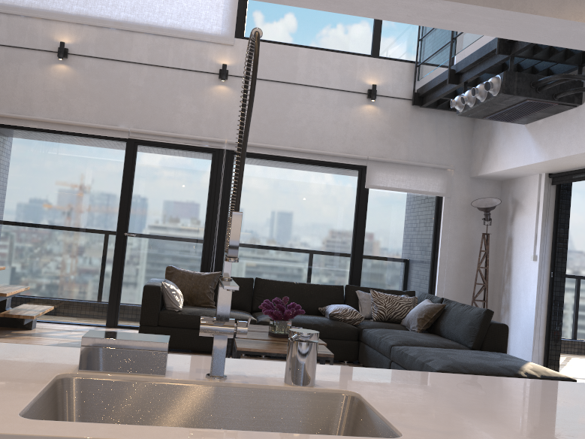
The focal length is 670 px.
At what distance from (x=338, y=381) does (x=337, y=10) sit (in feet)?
6.91

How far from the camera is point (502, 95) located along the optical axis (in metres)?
5.52

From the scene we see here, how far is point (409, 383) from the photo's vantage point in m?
1.80

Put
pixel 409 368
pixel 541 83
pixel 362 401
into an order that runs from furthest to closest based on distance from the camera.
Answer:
pixel 541 83, pixel 409 368, pixel 362 401

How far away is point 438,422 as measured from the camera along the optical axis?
54.8 inches

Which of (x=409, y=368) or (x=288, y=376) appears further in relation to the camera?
(x=409, y=368)

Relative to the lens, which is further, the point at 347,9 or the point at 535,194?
the point at 535,194

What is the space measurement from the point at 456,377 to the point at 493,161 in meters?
5.59

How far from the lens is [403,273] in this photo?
7.71 metres

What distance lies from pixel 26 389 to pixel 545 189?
251 inches

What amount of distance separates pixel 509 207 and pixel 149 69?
4321 millimetres

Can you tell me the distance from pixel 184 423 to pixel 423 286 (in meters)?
6.43

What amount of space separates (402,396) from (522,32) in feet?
7.71

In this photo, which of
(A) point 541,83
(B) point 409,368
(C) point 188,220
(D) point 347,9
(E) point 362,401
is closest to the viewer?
(E) point 362,401

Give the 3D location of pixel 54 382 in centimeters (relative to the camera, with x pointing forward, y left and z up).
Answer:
(148, 53, -36)

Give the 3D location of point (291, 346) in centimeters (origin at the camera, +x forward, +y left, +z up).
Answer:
(164, 0, -31)

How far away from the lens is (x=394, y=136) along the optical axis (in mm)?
7652

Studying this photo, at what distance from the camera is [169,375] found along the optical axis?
1613 mm

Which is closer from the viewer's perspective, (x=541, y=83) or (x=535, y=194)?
(x=541, y=83)

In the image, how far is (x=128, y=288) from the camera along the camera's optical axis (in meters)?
7.25

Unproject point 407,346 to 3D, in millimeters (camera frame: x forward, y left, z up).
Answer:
(5198, -895, -991)

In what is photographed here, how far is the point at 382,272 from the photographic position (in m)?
7.68

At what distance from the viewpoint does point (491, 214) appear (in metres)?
7.80
